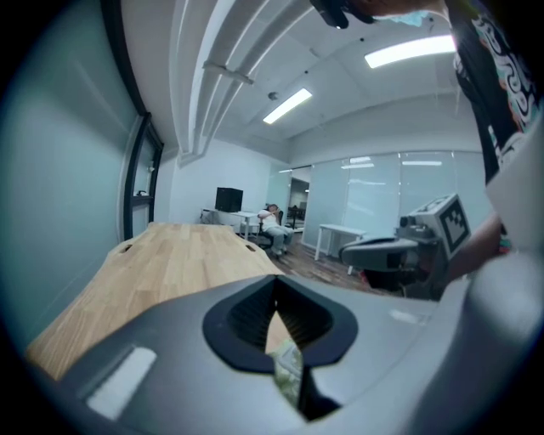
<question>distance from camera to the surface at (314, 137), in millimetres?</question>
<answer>Close to 3451 mm.</answer>
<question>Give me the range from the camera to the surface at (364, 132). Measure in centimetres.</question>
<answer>Approximately 228.8 cm.</answer>
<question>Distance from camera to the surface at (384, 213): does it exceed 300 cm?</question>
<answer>nope</answer>
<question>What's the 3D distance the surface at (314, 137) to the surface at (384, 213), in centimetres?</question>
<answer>I'd say 287.7 cm.</answer>
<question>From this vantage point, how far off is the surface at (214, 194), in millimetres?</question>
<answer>That's 2959 mm.</answer>
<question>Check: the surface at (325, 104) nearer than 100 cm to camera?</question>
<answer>nope</answer>
